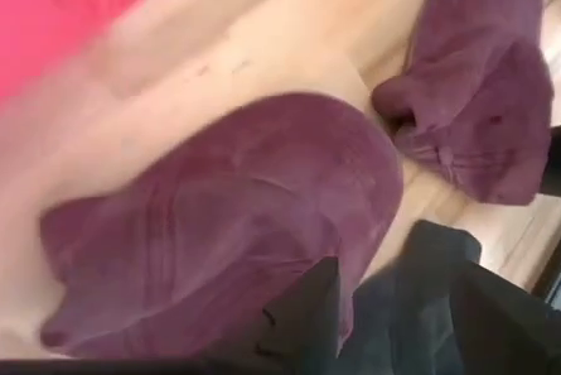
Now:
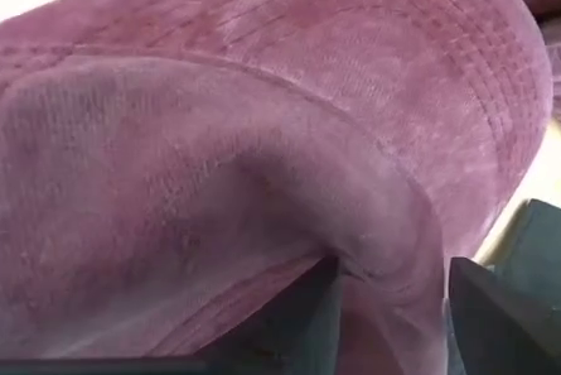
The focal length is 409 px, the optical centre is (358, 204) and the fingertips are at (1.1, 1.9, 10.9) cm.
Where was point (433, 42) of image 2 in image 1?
[329, 150]
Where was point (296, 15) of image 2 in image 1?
[266, 149]
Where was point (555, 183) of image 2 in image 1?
[435, 209]
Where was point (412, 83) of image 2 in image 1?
[321, 171]
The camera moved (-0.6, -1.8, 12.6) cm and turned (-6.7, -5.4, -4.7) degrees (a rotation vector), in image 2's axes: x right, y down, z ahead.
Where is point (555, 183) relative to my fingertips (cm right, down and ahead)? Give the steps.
Same point in image 1: (435, 209)
Lens distortion: small
With the camera's turn undone = (435, 209) rotated by (6.7, 5.4, 4.7) degrees = (478, 169)
Disparity in x = 478 - 555 = -77 px
Pixels from centre = 478 - 358 = 120 px
Depth = (focal length × move right - pixels from centre × move ahead) / disparity = (409 × (-0.6) - 120 × 12.6) / (-77) = (-245.4 - 1512) / (-77) = -1757.4 / (-77) = 22.8 cm
Right of the camera = (x - centre x) × depth / focal length = (555 - 358) × 22.8 / 409 = 11.0 cm
Down from the camera = (y - centre y) × depth / focal length = (183 - 204) × 22.8 / 409 = -1.2 cm
From the fingertips = (right, down, depth) - fingertips = (11.0, -1.2, 22.8) - (1.1, 1.9, 10.9) = (9.9, -3.1, 11.9) cm
If I closed now, would that point be between the fingertips? no
